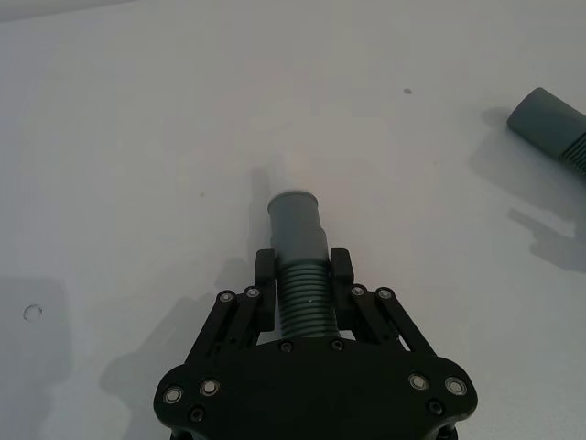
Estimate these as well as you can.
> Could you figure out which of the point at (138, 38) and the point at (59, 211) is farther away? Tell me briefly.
Farther: the point at (138, 38)
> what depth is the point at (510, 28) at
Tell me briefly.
Depth: 11.7 inches.
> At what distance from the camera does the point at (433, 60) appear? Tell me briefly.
Somewhere near 9.9 inches.
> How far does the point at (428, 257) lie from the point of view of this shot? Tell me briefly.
Approximately 6.7 inches.
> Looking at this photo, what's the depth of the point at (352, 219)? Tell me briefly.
Maybe 6.8 inches.
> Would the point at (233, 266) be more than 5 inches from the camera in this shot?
Yes
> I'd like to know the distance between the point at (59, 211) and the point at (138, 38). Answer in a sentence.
I get 5.2 inches.
